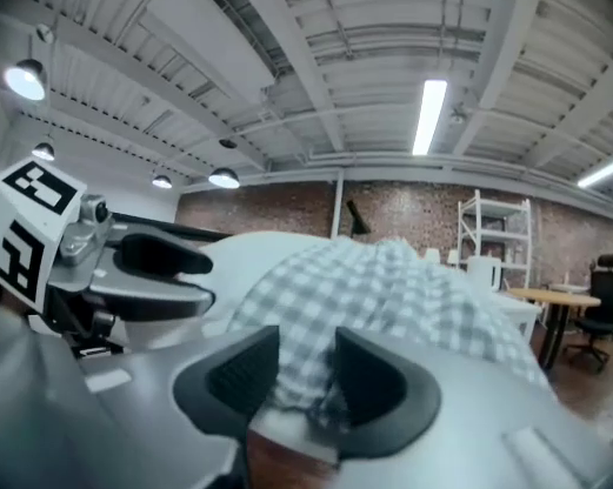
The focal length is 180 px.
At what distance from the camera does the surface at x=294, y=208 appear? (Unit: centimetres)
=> 357
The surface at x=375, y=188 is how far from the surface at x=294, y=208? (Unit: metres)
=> 1.62
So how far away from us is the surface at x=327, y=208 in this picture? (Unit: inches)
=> 130
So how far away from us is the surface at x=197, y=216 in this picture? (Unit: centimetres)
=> 485
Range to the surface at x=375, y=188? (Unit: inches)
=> 117
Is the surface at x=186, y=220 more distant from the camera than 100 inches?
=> Yep.
